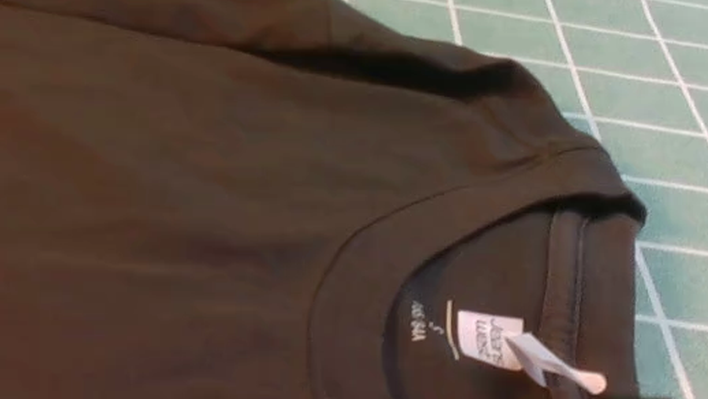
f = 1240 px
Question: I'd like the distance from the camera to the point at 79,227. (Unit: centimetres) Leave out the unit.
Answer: 37.8

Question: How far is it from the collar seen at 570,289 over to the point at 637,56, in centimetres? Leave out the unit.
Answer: 18.7

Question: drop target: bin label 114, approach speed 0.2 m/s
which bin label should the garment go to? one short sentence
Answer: It should go to the bin labelled 114.

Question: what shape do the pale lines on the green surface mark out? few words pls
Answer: four-sided grid cells

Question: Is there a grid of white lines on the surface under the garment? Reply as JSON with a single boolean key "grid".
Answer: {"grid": true}

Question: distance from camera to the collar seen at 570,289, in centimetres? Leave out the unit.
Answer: 39.3

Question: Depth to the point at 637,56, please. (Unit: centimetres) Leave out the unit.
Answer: 54.6

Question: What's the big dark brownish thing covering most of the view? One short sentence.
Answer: It's a dark shirt laid out flat.

